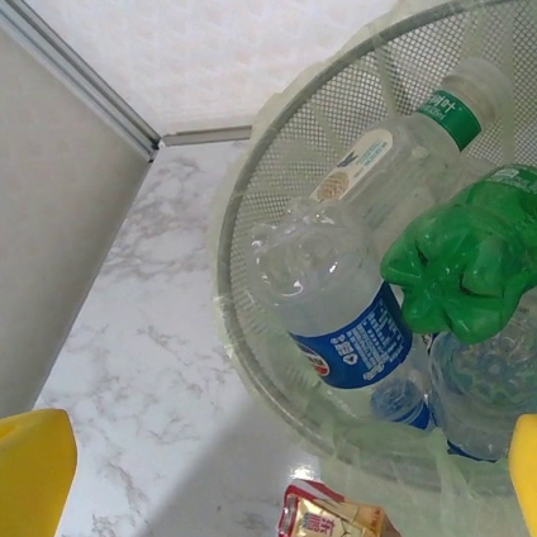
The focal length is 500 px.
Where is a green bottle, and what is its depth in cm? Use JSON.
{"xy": [462, 264], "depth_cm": 20.8}
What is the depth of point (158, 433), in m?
0.587
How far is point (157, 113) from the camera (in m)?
0.875
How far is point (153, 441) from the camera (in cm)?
58.6
